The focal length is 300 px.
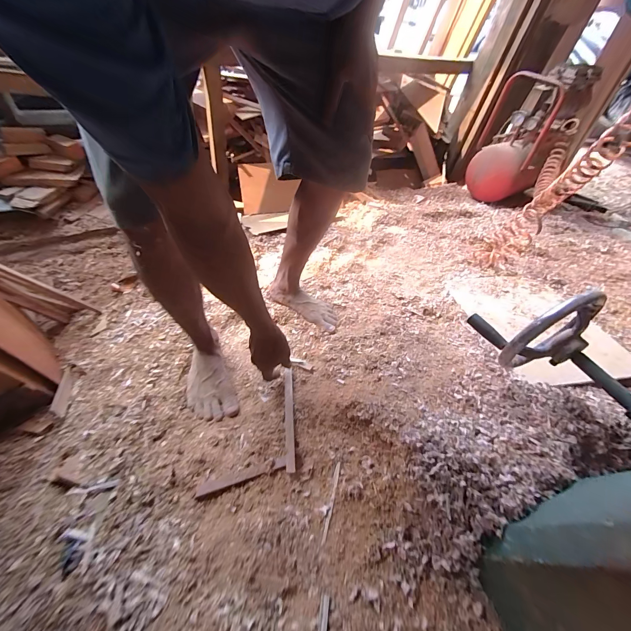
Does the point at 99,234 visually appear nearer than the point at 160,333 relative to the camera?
No

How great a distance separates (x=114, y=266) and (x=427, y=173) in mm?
1550

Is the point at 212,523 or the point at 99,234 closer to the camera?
the point at 212,523

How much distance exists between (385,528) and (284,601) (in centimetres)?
17.8

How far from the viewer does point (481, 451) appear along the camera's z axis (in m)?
0.453

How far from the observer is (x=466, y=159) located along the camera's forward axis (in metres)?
1.628

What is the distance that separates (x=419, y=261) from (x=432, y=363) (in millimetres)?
501

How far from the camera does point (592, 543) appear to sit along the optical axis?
0.935 ft

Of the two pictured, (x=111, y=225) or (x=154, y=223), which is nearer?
(x=154, y=223)

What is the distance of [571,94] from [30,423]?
218.2 centimetres

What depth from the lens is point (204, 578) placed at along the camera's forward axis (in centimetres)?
43.8

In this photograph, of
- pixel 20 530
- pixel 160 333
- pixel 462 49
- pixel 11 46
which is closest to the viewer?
pixel 11 46

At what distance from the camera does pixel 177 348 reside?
2.339ft

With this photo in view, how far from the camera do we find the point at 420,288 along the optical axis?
96.0 centimetres

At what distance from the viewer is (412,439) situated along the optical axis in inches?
18.64

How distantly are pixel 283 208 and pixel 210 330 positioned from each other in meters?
0.734

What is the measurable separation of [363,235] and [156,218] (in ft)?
2.918

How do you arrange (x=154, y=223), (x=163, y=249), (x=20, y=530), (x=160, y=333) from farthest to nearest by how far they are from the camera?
(x=160, y=333) > (x=20, y=530) > (x=163, y=249) > (x=154, y=223)

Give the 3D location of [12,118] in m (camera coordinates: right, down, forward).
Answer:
(-0.977, -0.636, 0.957)

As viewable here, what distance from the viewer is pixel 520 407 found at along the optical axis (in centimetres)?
57.0

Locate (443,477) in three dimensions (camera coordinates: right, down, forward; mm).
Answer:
(187, 238, 435)

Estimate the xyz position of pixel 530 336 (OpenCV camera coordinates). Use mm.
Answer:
(366, 35, 505)

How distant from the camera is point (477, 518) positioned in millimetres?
411
